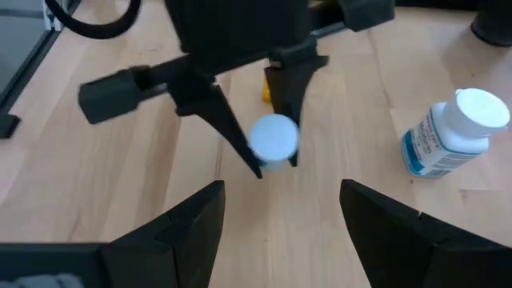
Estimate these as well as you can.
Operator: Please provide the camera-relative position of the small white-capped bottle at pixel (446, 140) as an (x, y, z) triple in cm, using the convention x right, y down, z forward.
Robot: [15.7, -0.5, 21.3]
